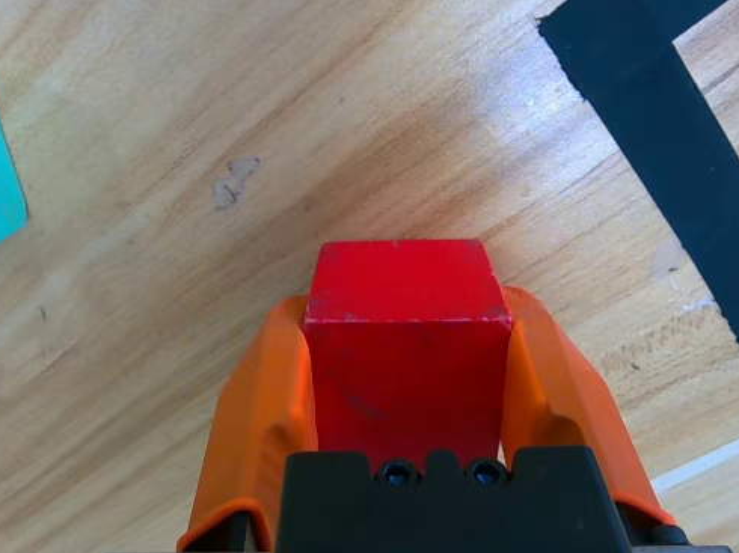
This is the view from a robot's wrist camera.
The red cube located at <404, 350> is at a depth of five inches.
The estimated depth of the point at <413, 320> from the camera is five inches.
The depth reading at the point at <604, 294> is six inches.
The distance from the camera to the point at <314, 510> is three inches.
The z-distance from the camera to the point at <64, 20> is five inches.
